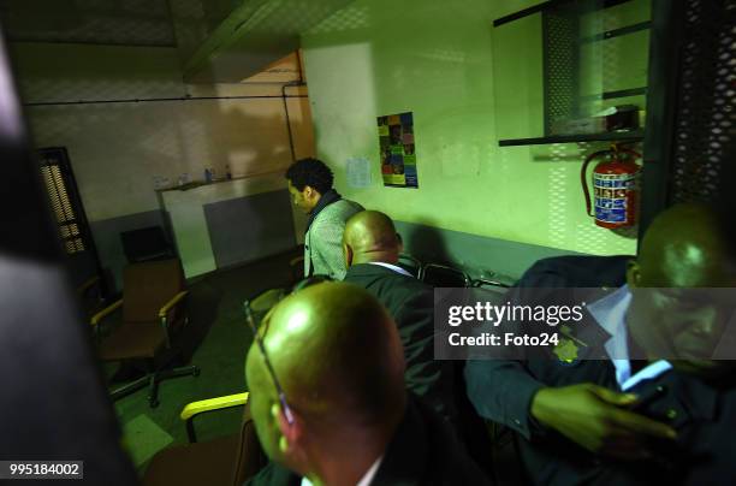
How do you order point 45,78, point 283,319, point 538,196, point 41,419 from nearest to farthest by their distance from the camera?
point 41,419 < point 283,319 < point 538,196 < point 45,78

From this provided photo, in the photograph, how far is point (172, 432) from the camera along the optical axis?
2.34 meters

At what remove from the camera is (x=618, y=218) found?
1.49 meters

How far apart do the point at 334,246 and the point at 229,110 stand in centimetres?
400

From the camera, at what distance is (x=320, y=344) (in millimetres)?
583

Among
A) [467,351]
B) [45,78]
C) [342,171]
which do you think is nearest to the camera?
[467,351]

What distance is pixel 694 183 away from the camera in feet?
3.00

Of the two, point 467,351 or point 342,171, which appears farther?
point 342,171

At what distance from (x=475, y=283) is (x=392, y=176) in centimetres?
106

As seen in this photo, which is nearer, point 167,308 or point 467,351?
point 467,351

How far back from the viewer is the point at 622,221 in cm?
149

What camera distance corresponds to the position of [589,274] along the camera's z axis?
41.6 inches

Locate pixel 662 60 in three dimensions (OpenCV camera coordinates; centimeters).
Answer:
(72, -44, 92)

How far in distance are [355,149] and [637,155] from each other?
6.71 ft

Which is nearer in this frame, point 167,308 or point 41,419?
point 41,419

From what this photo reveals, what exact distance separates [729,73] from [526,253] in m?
1.27

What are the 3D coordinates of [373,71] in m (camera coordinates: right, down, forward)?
(0.04, -1.23, 2.71)

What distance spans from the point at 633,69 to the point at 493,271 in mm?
1198

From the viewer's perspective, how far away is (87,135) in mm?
4383

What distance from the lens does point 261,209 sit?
5387mm

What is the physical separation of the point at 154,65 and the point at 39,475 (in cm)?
554

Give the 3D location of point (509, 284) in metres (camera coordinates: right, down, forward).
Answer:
(0.80, 0.23, 2.12)

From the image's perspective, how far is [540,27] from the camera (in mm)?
1634
